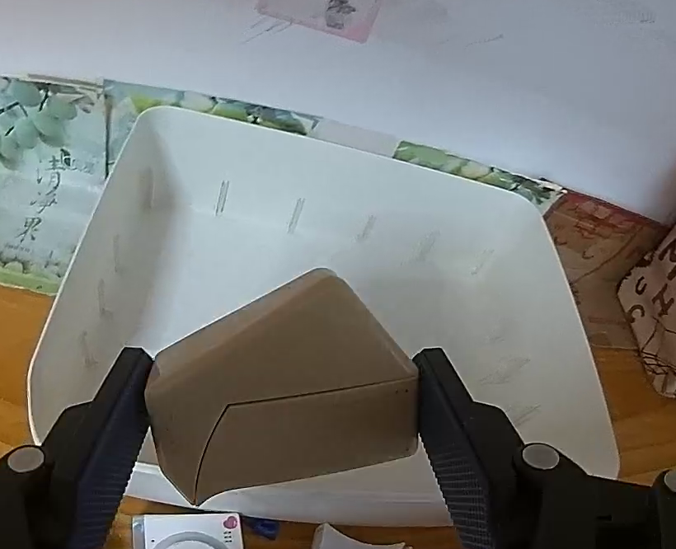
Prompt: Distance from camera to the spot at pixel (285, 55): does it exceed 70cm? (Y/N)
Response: N

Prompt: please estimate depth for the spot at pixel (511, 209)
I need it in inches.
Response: 15.4in

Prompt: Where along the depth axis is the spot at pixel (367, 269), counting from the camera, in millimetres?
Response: 406mm

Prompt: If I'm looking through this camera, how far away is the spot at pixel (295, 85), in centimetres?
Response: 31.9cm

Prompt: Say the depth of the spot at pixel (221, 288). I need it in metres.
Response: 0.350m

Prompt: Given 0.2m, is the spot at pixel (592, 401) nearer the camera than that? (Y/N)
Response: N

